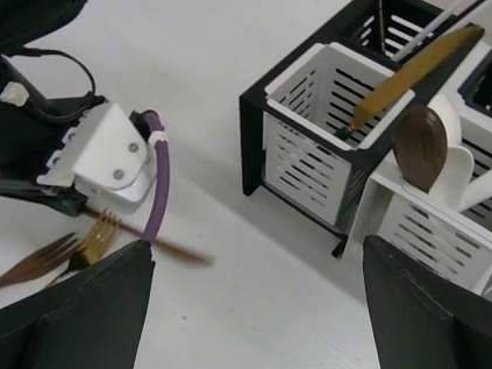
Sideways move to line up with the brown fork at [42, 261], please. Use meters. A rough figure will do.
left 0.19 meters
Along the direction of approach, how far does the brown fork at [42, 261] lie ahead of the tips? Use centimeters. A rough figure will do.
12 centimeters
